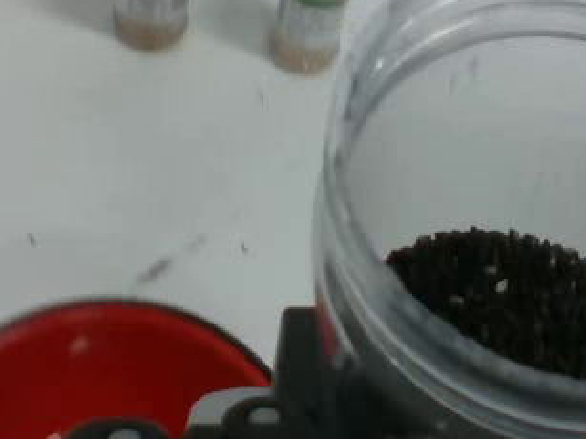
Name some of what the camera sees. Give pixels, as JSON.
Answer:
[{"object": "clear open-topped jar", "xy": [583, 205]}, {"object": "red bowl", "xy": [60, 422]}]

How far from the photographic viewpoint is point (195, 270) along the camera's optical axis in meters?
0.537

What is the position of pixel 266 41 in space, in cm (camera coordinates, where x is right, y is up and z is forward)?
(-1.4, 9.4, 60.8)

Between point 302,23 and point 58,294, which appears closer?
point 58,294

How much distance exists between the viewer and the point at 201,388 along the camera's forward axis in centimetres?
46.6

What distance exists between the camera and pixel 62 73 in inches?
22.87

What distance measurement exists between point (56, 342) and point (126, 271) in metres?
0.081

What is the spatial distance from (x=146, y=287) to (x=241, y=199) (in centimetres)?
6.6

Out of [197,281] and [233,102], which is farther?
[233,102]

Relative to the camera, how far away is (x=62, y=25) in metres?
0.595

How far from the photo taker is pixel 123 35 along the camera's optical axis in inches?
23.30

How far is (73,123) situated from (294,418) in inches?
17.42

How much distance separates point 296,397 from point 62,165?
416 mm

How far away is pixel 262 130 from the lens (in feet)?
1.903

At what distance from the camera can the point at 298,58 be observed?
58.9 cm

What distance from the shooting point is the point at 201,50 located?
599 millimetres

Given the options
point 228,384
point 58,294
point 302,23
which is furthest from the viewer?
point 302,23

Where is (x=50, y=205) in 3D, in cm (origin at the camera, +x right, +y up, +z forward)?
(-11.3, 0.7, 54.2)
